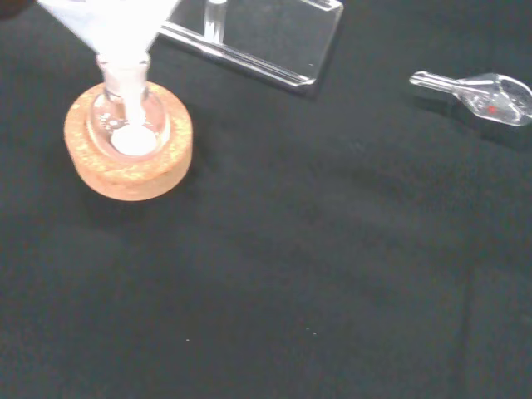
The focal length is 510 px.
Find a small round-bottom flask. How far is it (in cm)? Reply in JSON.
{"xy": [128, 124], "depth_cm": 31.6}
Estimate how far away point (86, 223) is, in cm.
32.7
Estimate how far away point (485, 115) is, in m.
0.424
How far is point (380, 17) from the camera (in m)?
0.454
